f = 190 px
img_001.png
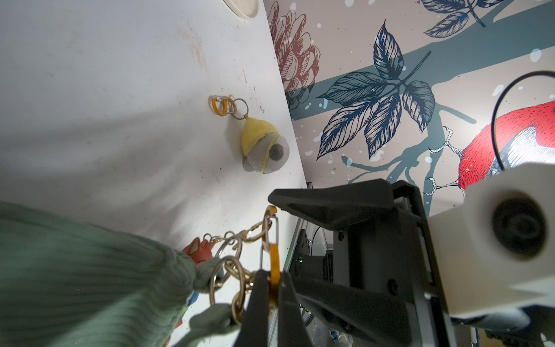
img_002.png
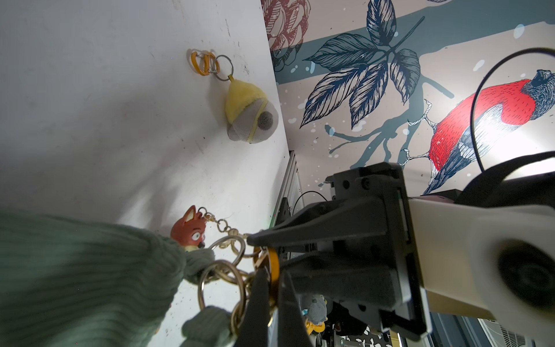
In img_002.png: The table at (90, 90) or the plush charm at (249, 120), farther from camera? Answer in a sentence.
The plush charm is further away.
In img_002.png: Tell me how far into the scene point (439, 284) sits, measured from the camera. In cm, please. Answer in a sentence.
It's roughly 11.2 cm from the lens.
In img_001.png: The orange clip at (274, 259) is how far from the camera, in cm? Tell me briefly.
10.4 cm, roughly.
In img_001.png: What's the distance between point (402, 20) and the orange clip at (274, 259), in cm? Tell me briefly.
~60.3 cm
